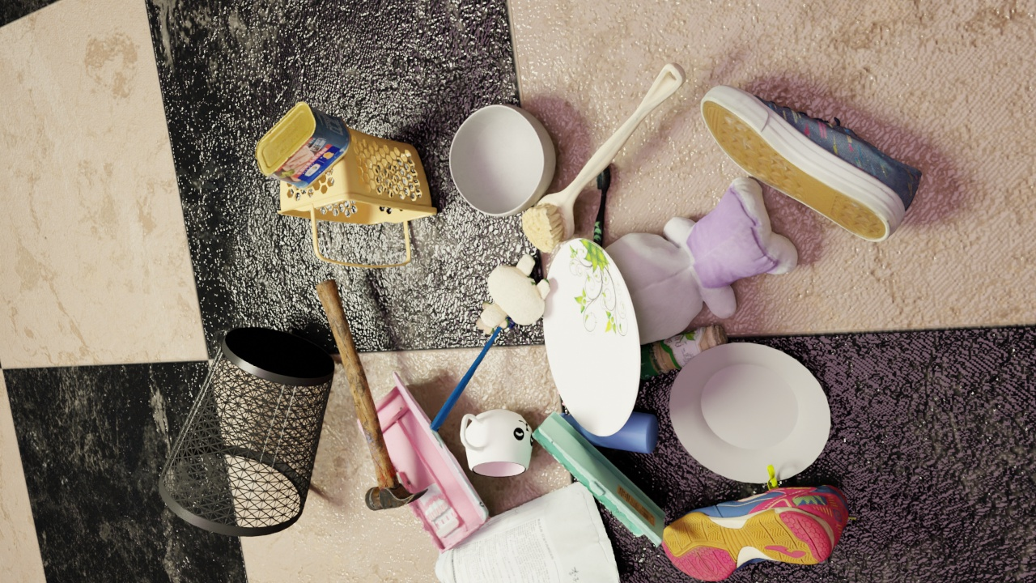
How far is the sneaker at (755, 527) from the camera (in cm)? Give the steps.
Edge pixels: (663, 549), (849, 516)
Actual size across the line of sight ~ 21.4 cm
Apparent size = sqrt((849 - 663)**2 + (549 - 516)**2) = 189 px
Focal length ~ 740 px
Depth = focal length * actual size / apparent size = 740 * 21.4 / 189 = 83.8 cm
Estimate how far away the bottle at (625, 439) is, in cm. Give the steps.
Edge pixels: (560, 415), (658, 427)
Actual size across the line of sight ~ 12.3 cm
Apparent size = sqrt((658 - 560)**2 + (427 - 415)**2) = 99 px
Depth = focal length * actual size / apparent size = 740 * 12.3 / 99 = 91.9 cm
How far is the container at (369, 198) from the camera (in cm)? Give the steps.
Edge pixels: (278, 211), (437, 211)
Actual size across the line of sight ~ 20.7 cm
Apparent size = 437 - 278 = 159 px
Depth = focal length * actual size / apparent size = 740 * 20.7 / 159 = 96.3 cm
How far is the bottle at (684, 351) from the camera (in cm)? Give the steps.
Edge pixels: (640, 363), (726, 336)
Actual size across the line of sight ~ 10.5 cm
Apparent size = sqrt((726 - 640)**2 + (363 - 336)**2) = 90 px
Depth = focal length * actual size / apparent size = 740 * 10.5 / 90 = 86.3 cm
